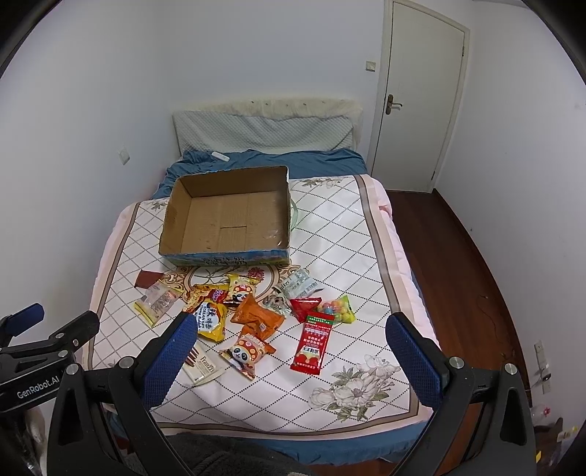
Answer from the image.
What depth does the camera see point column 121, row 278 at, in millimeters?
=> 538mm
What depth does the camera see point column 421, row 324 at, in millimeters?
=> 461mm
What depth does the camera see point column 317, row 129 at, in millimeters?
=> 1486mm
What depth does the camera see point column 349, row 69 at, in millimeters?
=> 1147mm
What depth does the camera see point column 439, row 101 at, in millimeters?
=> 1241mm
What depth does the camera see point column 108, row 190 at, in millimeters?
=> 845mm
